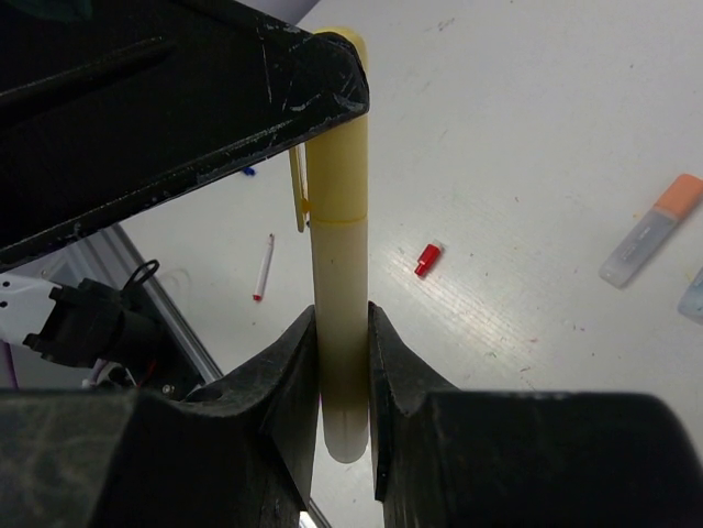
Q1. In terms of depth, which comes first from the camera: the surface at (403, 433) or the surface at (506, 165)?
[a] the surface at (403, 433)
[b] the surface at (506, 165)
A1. a

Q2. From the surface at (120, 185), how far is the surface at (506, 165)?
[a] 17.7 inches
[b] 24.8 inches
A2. a

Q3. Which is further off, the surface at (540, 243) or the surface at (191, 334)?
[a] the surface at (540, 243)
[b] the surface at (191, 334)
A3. b

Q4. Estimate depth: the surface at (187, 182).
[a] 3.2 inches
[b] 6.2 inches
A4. a

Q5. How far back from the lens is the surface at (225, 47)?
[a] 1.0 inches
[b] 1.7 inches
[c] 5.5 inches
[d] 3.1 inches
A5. d

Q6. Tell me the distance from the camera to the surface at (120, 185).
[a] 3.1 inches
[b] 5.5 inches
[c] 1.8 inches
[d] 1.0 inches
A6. a

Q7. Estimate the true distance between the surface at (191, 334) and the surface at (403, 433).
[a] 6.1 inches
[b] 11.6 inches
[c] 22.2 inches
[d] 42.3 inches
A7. c

